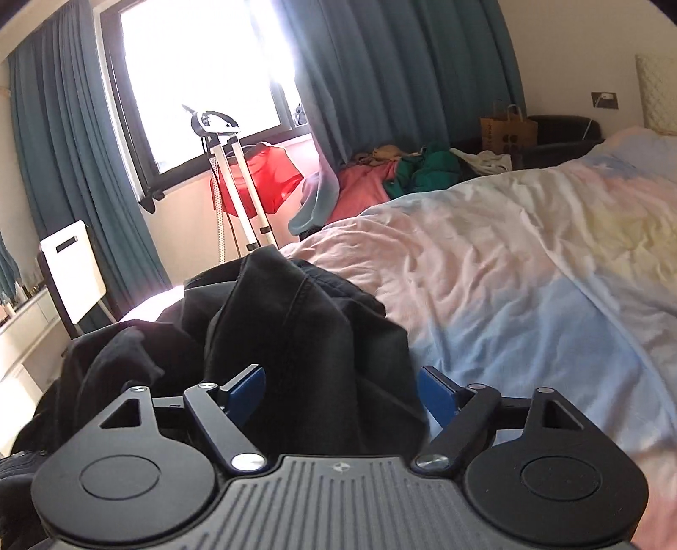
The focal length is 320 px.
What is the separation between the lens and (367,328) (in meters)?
0.29

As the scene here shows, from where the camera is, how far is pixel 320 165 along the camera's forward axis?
4.274 feet

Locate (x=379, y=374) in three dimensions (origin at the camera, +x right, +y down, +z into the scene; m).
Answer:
(0.030, 0.064, 0.253)

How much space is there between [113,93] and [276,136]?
1.09 m

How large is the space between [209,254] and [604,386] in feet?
5.74

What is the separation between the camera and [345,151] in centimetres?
134.6

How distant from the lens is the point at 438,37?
124.4 centimetres

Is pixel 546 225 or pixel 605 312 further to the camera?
pixel 546 225

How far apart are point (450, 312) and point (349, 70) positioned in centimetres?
150.8

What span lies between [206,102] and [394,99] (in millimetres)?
1043

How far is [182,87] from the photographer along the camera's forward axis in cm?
134.1

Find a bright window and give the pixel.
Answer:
(199,72)

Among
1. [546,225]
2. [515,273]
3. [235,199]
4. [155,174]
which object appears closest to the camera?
[515,273]

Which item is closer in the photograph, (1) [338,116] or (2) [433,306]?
(2) [433,306]

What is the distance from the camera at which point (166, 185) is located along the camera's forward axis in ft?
4.96

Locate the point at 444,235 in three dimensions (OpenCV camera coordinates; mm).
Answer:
(154, -91, 452)

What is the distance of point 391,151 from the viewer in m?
1.40

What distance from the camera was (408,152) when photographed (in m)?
1.52
